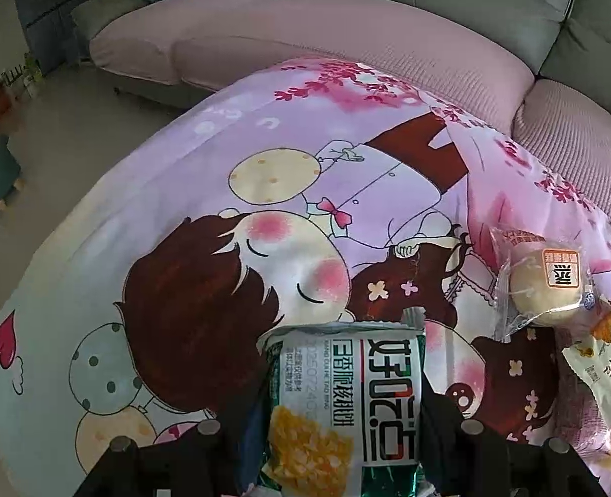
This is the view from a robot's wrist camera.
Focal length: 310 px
which one is more distant point x=522, y=221 or point x=452, y=384
point x=522, y=221
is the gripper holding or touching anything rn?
Yes, it has a green and white snack packet between its black fingers.
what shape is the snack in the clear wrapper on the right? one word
round
Report the point-to-point distance between point x=149, y=347 and the spot at x=343, y=416.
about 133 mm
Give me the range from the camera to the spot at x=343, y=416.
about 82 mm
Looking at this photo, is point x=547, y=192 or point x=312, y=482 farther from where the picture was taken?
point x=547, y=192
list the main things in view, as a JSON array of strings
["green and white snack packet", "clear-wrapped snack", "cartoon-print cloth", "sofa", "black gripper fingers"]
